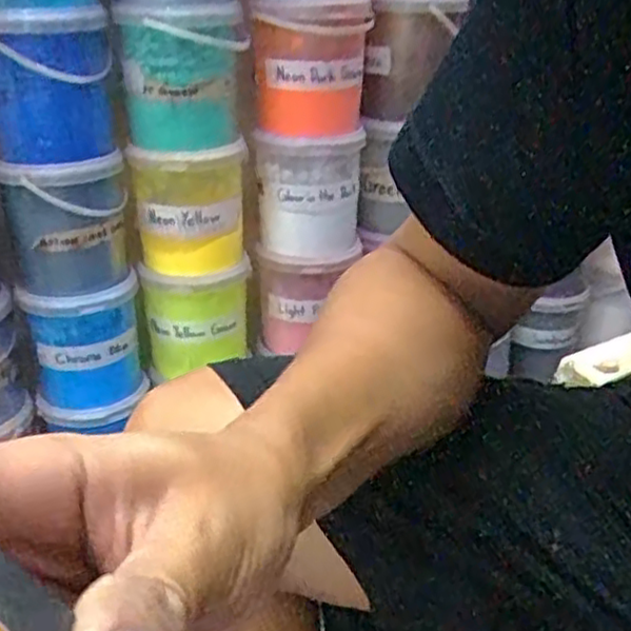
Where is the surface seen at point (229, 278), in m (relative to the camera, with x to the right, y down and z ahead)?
(-0.120, -0.051, 1.030)

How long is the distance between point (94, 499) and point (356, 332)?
17.1 cm

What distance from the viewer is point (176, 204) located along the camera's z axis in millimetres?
952

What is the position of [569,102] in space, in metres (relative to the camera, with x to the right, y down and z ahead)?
(0.122, -0.103, 0.360)

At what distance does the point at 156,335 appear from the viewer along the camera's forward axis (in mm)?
1041

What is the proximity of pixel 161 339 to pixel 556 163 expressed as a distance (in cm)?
75.7

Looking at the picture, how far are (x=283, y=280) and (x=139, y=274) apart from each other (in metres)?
0.202

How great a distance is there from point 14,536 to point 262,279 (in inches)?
34.78

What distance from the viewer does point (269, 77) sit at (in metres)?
0.944

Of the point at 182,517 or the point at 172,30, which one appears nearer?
the point at 182,517

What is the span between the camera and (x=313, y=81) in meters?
0.946

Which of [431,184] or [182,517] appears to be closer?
[182,517]

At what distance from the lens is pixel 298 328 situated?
1.080m

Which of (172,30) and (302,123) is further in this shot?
(302,123)

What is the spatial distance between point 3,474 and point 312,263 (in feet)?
2.963

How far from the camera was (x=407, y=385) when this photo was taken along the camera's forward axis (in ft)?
1.072

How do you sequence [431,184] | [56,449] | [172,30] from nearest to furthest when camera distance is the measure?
1. [56,449]
2. [431,184]
3. [172,30]

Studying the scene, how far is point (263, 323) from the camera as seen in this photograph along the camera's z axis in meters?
1.075

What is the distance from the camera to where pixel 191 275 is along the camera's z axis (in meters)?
1.006

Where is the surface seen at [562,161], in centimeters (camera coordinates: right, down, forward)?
(12.4, -7.7, 37.4)

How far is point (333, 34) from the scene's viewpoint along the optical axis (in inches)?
37.72

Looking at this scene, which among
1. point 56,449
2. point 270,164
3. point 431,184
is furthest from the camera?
point 270,164

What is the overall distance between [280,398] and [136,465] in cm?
9.0
